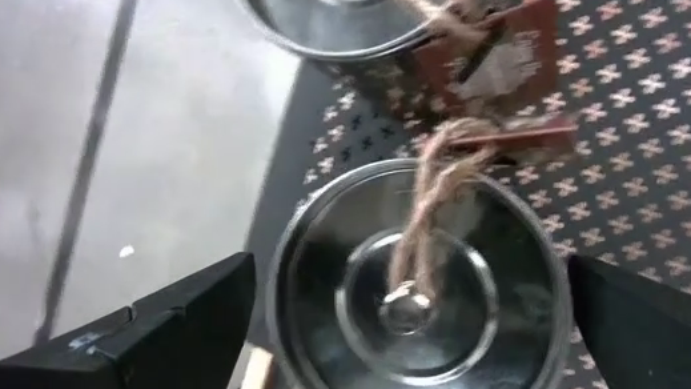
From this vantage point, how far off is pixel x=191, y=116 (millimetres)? Close to 1258mm.
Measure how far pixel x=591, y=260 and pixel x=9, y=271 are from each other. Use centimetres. Estimated: 186.3cm.
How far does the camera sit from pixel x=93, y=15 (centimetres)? 141.2cm, roughly.
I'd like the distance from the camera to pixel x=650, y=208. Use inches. Pixel x=650, y=208 sits about 8.1in away.
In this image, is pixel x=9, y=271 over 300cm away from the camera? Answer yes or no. no
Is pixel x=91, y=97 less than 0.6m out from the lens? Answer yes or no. no
